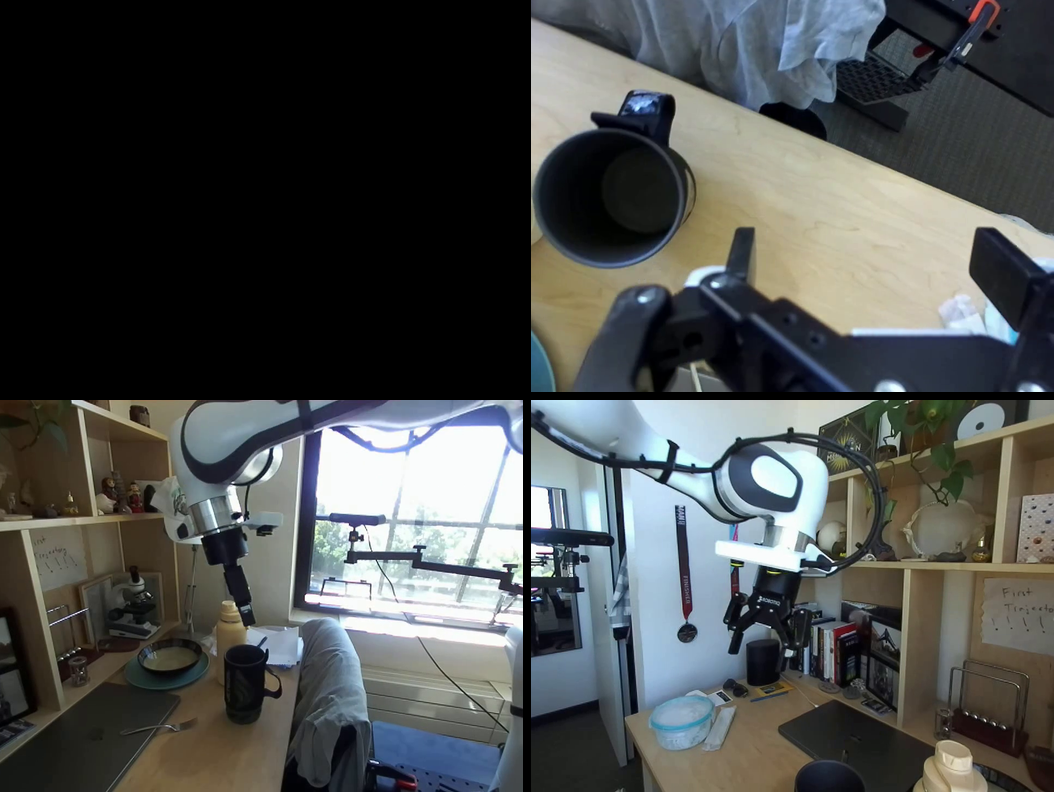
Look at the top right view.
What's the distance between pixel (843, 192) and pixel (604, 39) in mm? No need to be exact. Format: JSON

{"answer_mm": 335}

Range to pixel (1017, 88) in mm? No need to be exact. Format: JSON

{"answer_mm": 570}

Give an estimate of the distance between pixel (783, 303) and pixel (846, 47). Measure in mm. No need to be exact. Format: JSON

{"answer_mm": 346}

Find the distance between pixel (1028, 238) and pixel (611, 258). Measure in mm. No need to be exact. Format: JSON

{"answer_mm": 521}

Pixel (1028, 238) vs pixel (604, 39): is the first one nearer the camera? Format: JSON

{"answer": false}

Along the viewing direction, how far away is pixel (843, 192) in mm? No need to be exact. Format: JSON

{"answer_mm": 504}

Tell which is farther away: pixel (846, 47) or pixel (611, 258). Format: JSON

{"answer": "pixel (846, 47)"}

